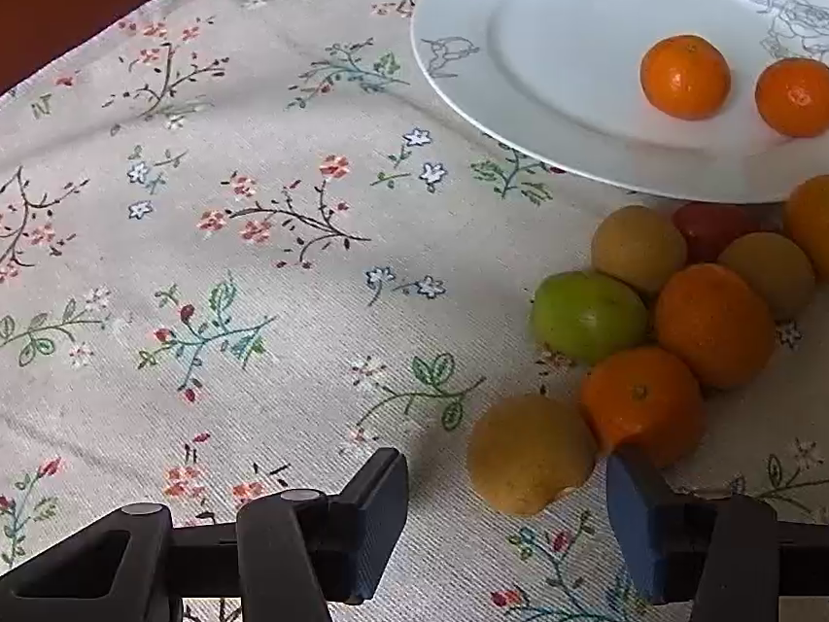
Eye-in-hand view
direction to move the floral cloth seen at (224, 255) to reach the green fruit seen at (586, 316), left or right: right
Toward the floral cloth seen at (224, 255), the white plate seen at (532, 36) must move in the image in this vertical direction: down.
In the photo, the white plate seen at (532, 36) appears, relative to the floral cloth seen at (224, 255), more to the right.
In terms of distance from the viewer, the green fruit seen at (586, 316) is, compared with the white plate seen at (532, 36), closer.
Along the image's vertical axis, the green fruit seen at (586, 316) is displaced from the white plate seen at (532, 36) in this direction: down.
